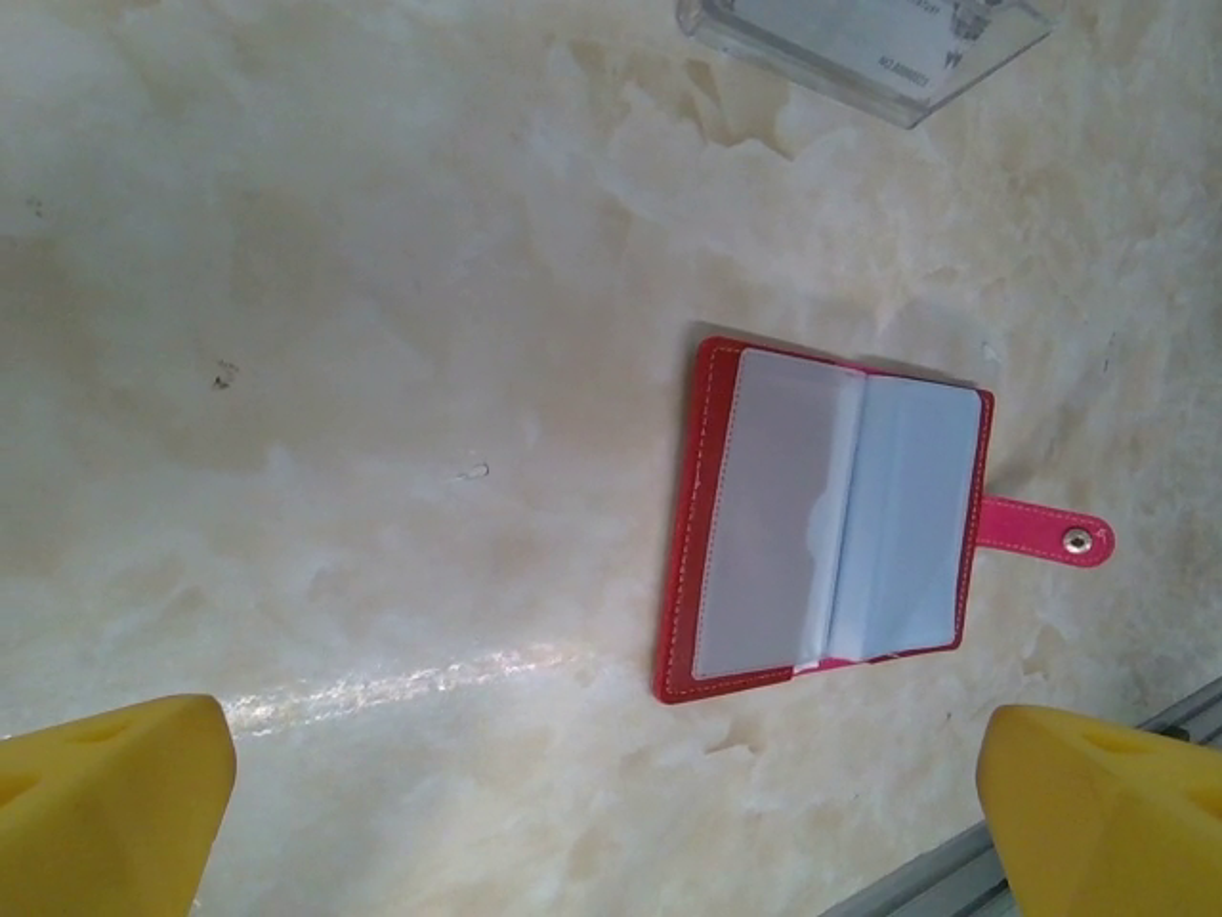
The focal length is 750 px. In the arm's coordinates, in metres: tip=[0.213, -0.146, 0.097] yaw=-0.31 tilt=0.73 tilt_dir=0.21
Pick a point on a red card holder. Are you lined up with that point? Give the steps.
Red card holder: pixel (1075, 539)
Spot straight below the gripper: (361, 585)
Offset right in the picture ≈ 0.273 m
Offset up in the picture ≈ -0.019 m, ignoring height (the point only appears above the landing spot because of the viewpoint)
Picture right, in the arm's axes = (cos(yaw), sin(yaw)) = (cos(-0.31), sin(-0.31)) = (0.952, -0.305)
Picture up, in the arm's axes = (-sin(yaw), cos(yaw)) = (0.305, 0.952)
Move = offset right · picture right + offset up · picture up = 0.273 · (0.952, -0.305) + (-0.019) · (0.305, 0.952) = (0.254, -0.101) m
Target = tip + move = (0.213, -0.146) + (0.254, -0.101) = (0.467, -0.247) m
Length of the move = √(0.254² + (-0.101)²) = 0.273 m
Lined up (within 0.02 m)? 0.273 ≥ 0.02, so no
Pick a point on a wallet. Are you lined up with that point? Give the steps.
Wallet: pixel (833, 514)
Spot straight below the gripper: (361, 585)
Offset right in the picture ≈ 0.148 m
Offset up in the picture ≈ 0.001 m
Picture right, in the arm's axes = (cos(yaw), sin(yaw)) = (cos(-0.31), sin(-0.31)) = (0.952, -0.305)
Picture up, in the arm's axes = (-sin(yaw), cos(yaw)) = (0.305, 0.952)
Move = offset right · picture right + offset up · picture up = 0.148 · (0.952, -0.305) + 0.001 · (0.305, 0.952) = (0.141, -0.044) m
Target = tip + move = (0.213, -0.146) + (0.141, -0.044) = (0.354, -0.190) m
Length of the move = √(0.141² + (-0.044)²) = 0.148 m
Lined up (within 0.02 m)? 0.148 ≥ 0.02, so no
